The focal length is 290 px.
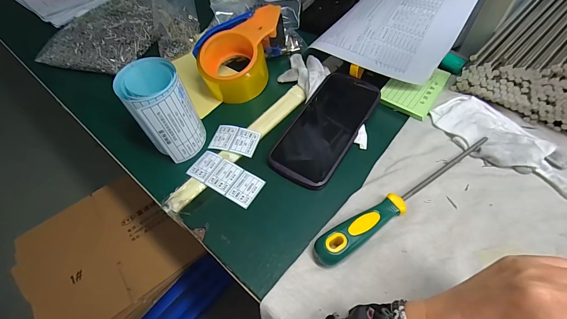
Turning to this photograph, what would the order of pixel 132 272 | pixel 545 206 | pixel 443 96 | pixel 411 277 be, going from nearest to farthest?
pixel 411 277
pixel 545 206
pixel 443 96
pixel 132 272

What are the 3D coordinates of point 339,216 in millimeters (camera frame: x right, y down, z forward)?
(60, 61, 315)

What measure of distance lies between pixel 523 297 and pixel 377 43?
310 mm

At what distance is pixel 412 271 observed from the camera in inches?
11.38

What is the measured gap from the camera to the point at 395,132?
1.237ft

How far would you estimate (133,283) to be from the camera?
1.837 ft

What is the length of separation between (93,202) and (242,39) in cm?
47.4

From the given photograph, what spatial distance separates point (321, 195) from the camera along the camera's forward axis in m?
0.34

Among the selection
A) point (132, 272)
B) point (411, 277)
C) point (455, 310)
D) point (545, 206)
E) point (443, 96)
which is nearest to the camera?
point (455, 310)

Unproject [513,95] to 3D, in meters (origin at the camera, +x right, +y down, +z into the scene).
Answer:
(0.281, -0.078, 0.360)

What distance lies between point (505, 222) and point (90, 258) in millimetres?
689

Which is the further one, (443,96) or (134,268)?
(134,268)

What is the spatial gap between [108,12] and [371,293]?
2.013ft

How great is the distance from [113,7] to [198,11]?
16.6 cm

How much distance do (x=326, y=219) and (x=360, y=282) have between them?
69mm

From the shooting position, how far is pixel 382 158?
35.8 cm

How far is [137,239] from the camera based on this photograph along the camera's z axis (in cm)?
60.6

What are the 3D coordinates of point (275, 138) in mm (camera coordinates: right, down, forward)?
(-11, -27, 383)

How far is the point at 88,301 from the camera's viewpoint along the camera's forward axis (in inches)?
22.14

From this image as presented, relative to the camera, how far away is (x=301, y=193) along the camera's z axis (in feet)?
1.12

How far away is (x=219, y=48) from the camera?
0.42m

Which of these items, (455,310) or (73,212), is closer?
(455,310)

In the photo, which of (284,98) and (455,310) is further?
(284,98)
